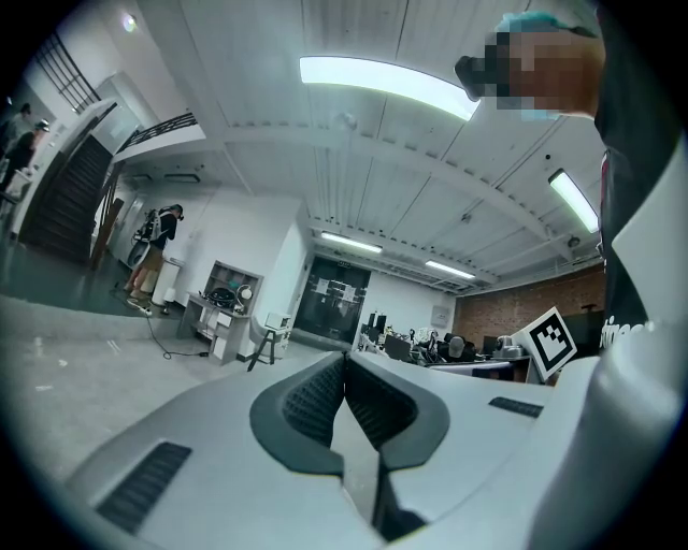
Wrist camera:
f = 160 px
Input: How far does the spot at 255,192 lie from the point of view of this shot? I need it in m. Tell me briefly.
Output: About 2.86 m from the camera.
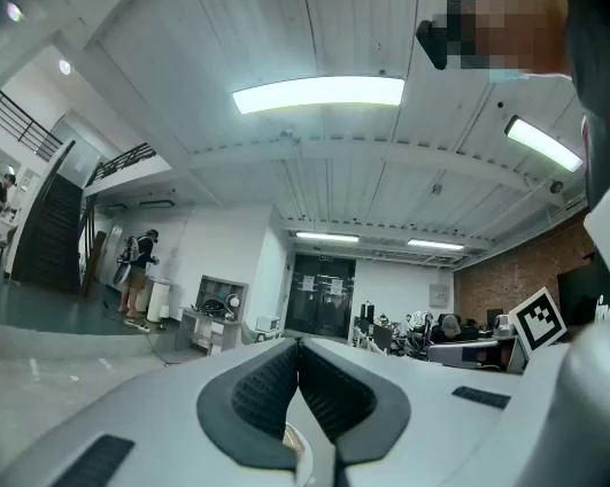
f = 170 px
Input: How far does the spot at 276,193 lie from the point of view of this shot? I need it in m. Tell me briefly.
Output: About 3.20 m from the camera.
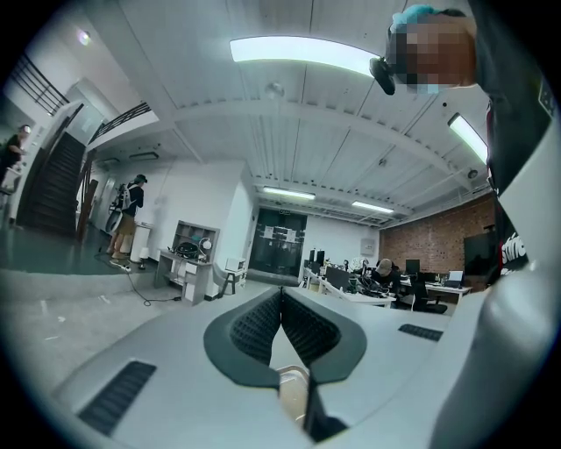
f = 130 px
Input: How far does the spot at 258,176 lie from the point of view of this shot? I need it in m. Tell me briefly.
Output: About 3.62 m from the camera.
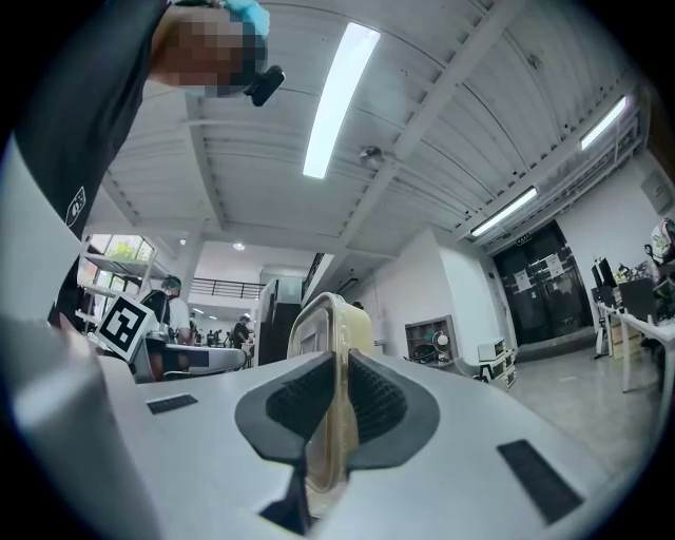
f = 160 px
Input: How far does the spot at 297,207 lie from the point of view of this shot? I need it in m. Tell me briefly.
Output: About 2.32 m from the camera.
